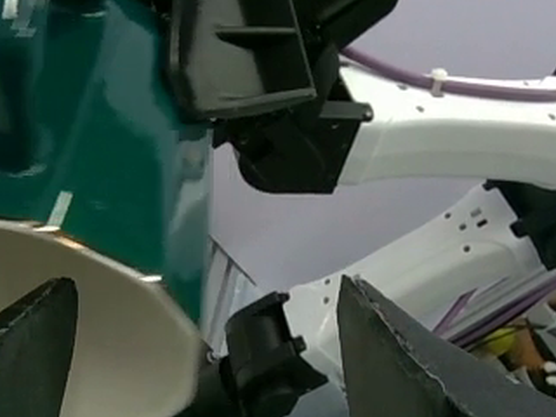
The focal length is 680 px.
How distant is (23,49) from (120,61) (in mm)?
48

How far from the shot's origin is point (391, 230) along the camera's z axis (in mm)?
859

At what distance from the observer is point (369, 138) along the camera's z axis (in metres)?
0.385

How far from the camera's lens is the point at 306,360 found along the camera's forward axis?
0.540 metres

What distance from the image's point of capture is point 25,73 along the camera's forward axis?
0.114 m

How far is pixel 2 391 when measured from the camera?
0.099 meters

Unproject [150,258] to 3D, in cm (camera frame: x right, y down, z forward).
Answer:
(-2.5, 1.0, 13.2)

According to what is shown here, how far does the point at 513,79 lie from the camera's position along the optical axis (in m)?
0.769

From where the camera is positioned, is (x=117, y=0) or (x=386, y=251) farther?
(x=386, y=251)

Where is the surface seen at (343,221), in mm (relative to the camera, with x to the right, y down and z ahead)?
(81, 16, 861)

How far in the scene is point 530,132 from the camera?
428mm

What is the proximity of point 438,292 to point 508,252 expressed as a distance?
0.062 meters

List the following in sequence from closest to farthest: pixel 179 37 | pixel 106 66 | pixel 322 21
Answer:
pixel 106 66, pixel 179 37, pixel 322 21

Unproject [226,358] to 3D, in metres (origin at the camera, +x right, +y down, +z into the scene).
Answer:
(-0.046, 0.134, 0.603)

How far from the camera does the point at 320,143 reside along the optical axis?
36.9cm

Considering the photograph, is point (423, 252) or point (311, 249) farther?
point (311, 249)

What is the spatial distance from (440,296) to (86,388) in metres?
0.421

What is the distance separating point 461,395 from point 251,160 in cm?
27.4

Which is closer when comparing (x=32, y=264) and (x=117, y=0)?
(x=32, y=264)

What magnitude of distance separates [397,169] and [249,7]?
204mm

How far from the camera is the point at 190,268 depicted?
14.5cm

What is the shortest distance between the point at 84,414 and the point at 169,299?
4.7 cm

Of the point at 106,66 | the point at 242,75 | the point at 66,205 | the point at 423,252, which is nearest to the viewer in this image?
the point at 66,205
